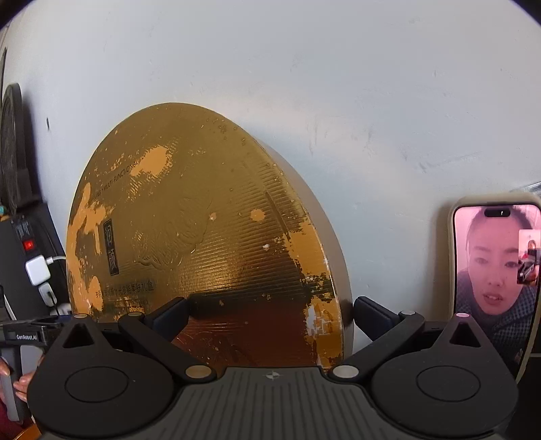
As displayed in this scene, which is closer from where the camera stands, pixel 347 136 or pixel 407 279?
pixel 347 136

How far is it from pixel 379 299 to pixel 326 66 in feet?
0.67

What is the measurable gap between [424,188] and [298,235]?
129mm

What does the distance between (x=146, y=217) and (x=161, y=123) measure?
0.06 m

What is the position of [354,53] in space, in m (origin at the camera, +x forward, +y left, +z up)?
(0.147, -0.061, 0.139)

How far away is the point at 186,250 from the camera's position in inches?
5.15

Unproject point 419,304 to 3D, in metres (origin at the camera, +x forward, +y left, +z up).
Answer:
(0.199, -0.133, -0.062)

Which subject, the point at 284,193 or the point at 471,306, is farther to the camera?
the point at 471,306

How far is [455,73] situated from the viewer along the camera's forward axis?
0.12m

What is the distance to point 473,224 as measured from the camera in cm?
13.6

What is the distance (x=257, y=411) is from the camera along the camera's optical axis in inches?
1.72

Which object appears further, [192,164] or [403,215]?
[403,215]

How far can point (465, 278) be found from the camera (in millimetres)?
148

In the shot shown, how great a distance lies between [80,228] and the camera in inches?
7.41

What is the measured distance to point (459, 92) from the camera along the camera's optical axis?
127mm

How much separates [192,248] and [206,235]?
13 mm

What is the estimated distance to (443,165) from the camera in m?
0.15
